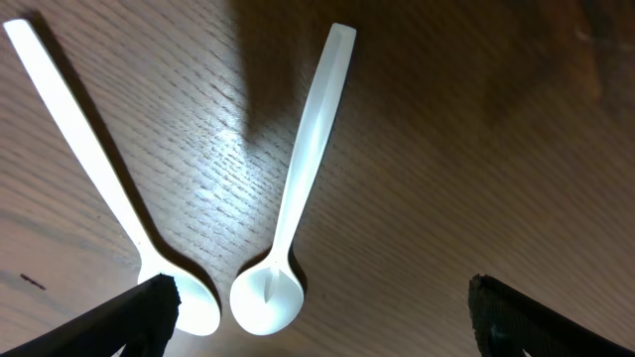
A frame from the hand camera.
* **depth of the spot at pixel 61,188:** 0.14 m.
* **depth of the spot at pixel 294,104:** 0.12 m.
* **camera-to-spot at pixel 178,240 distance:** 0.15 m.
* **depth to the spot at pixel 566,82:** 0.11 m.
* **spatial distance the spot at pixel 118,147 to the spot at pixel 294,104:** 0.07 m.
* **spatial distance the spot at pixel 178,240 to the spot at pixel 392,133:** 0.11 m.
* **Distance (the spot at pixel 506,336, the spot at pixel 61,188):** 0.18 m.
